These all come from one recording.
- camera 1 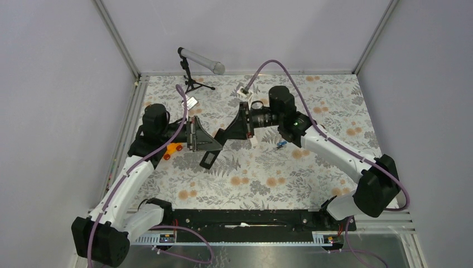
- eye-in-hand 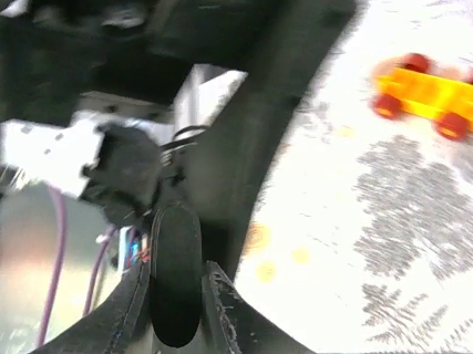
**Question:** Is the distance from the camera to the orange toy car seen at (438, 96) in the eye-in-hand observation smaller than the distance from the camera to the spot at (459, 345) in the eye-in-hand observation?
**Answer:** No.

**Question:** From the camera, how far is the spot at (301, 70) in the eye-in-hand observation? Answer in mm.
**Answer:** About 178 millimetres.

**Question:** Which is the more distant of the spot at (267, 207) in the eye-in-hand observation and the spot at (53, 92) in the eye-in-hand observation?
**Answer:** The spot at (267, 207) in the eye-in-hand observation.

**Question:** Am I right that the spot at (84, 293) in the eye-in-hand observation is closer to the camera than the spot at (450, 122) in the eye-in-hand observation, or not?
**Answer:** No.

